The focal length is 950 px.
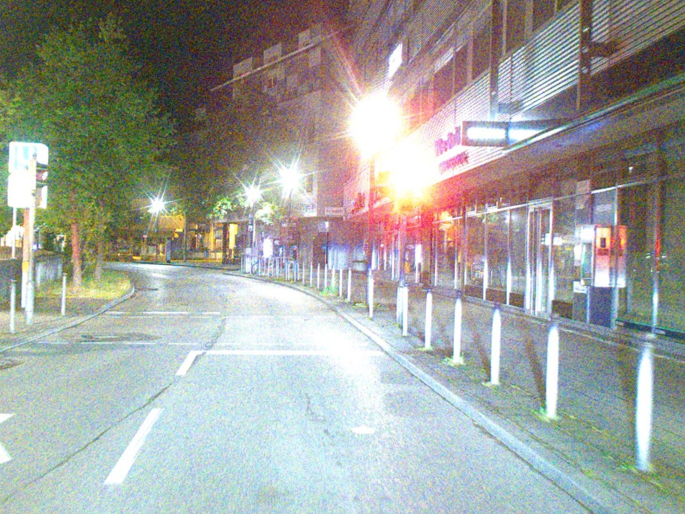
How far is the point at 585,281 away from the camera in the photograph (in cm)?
1772

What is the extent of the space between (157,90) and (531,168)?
18611 mm

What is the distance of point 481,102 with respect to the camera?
2134cm

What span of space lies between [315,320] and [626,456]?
1408cm

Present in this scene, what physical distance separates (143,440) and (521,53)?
42.3 feet

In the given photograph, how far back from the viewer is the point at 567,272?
20.1 m

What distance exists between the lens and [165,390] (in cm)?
1033

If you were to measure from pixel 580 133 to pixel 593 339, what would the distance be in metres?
3.39

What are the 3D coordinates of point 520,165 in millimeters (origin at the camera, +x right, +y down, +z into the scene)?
(3993, -1972, 21510)

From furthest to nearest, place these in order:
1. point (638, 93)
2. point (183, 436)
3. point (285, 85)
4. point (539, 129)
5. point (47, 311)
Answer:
point (285, 85), point (47, 311), point (539, 129), point (638, 93), point (183, 436)

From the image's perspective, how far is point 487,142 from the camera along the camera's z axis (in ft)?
59.4

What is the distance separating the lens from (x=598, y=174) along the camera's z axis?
1865 cm

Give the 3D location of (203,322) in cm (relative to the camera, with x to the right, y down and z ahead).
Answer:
(-291, 131, 1975)

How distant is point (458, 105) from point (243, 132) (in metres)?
36.2

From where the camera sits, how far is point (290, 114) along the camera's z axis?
213 ft

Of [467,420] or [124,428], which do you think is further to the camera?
[467,420]

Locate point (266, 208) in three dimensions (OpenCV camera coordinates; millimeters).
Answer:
(-4808, -2951, 59449)

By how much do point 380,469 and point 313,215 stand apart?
179 feet

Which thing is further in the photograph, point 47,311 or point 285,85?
point 285,85

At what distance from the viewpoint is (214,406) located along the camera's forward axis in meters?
9.27

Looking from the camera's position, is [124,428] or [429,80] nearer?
[124,428]

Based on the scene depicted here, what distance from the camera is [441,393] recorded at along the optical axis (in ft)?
34.3

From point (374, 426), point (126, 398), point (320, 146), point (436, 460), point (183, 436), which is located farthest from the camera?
point (320, 146)
